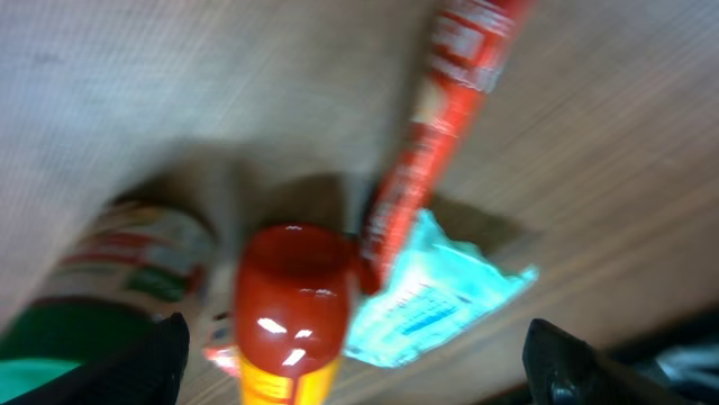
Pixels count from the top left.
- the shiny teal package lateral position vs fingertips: right: 4.6 cm
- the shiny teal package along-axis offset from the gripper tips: 7.6 cm
